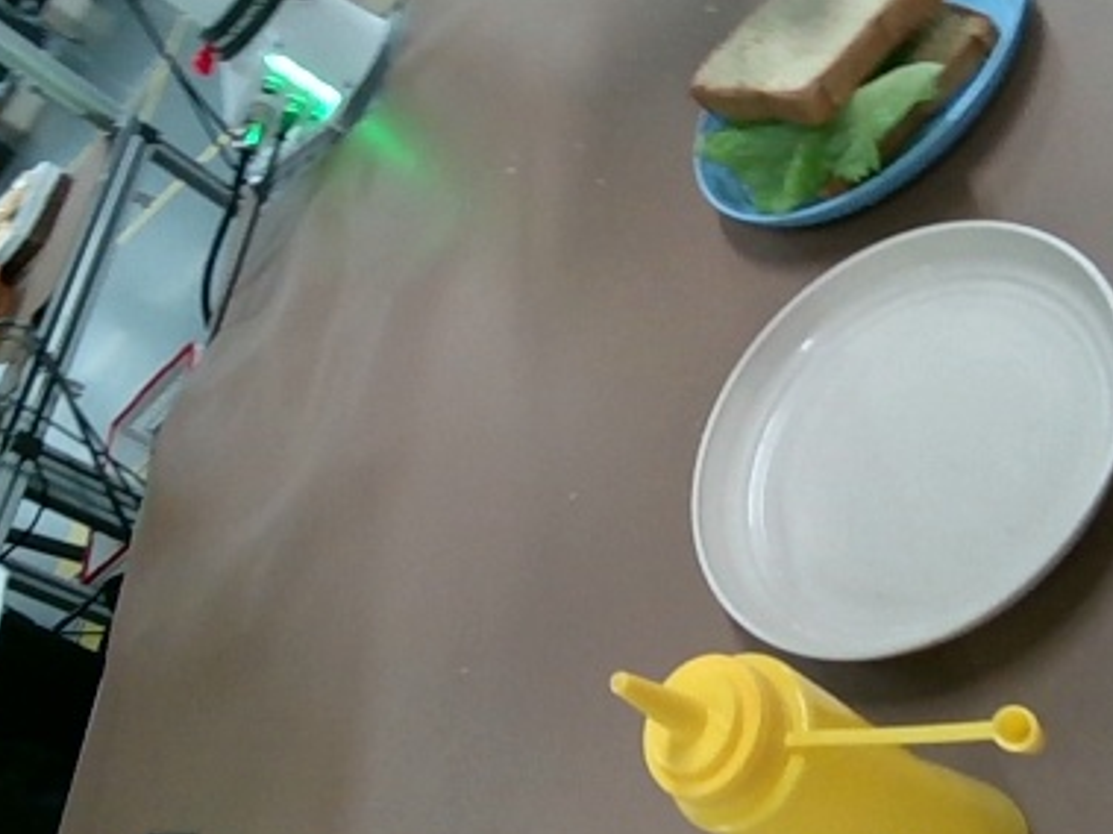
<question>If a hand at the photo's centre retreats from the yellow bottle at <811, 809>, does it go right or left?</question>
<answer>left</answer>
<question>Which border of the image, right or left, is farther from the yellow bottle at <811, 809>?</question>
<answer>left</answer>
